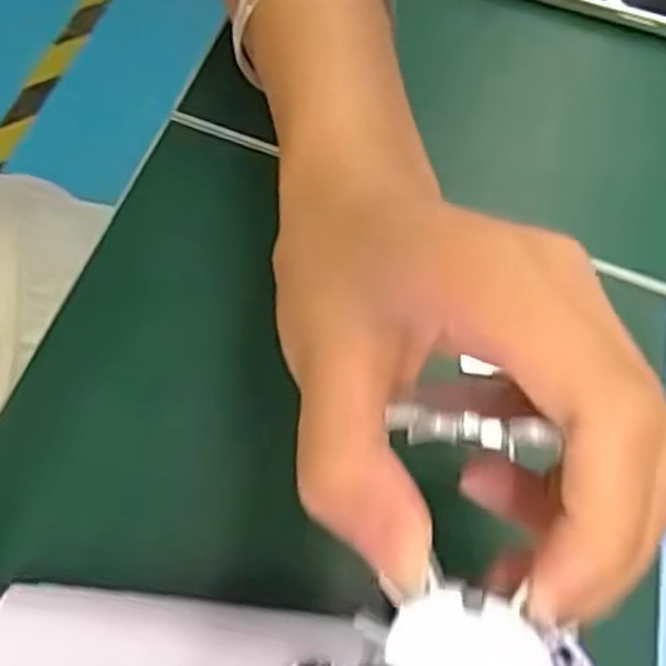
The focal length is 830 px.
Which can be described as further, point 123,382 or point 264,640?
point 123,382

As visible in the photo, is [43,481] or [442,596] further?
[43,481]

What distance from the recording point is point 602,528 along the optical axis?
0.506 ft

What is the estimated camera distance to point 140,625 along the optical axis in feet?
0.89

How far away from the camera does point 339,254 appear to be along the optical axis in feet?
0.66

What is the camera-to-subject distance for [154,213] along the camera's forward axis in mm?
349

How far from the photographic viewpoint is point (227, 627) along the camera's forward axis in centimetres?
26.8

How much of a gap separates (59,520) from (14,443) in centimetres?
3.1

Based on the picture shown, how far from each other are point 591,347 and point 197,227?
0.725 ft

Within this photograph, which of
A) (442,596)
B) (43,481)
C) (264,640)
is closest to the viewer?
(442,596)

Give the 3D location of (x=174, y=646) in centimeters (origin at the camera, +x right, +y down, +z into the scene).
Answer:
(-4.6, 8.6, 26.7)

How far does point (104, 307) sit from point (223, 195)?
0.214 feet

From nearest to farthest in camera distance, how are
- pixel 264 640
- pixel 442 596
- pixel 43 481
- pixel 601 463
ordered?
pixel 601 463 → pixel 442 596 → pixel 264 640 → pixel 43 481

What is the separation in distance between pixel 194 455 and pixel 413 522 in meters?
0.16

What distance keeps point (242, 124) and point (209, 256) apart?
0.06 meters

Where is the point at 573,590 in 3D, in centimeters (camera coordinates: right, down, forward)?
(4.2, 4.3, 15.8)

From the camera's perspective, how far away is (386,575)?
0.18 m

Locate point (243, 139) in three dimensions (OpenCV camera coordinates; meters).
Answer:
(-0.039, -0.084, 0.350)

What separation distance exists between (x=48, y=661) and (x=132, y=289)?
0.13 meters

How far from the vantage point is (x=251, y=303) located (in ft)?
1.09

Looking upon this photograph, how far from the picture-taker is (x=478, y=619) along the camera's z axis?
0.558 ft

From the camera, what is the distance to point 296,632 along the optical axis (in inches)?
10.41

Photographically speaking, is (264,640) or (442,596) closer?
(442,596)
